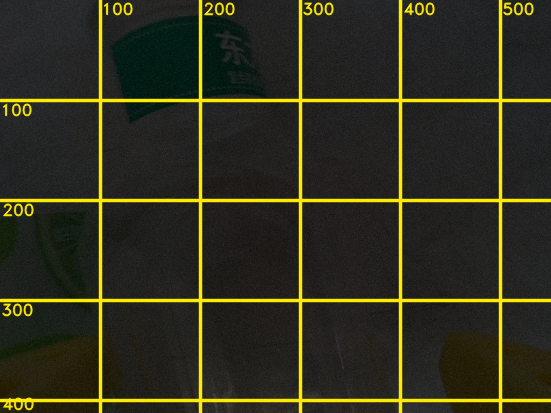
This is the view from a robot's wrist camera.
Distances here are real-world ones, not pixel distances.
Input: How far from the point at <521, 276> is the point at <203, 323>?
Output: 10.2 centimetres
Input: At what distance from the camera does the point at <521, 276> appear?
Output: 11.5 centimetres
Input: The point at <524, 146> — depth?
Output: 11.3 centimetres
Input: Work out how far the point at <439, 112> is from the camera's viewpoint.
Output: 11.7 centimetres
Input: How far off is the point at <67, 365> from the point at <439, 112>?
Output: 11.9 centimetres
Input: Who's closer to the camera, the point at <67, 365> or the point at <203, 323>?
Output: The point at <67, 365>
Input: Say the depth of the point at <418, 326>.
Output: 12.1 centimetres
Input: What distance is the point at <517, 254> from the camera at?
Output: 11.5 centimetres
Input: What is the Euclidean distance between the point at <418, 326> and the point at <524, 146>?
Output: 6.4 centimetres
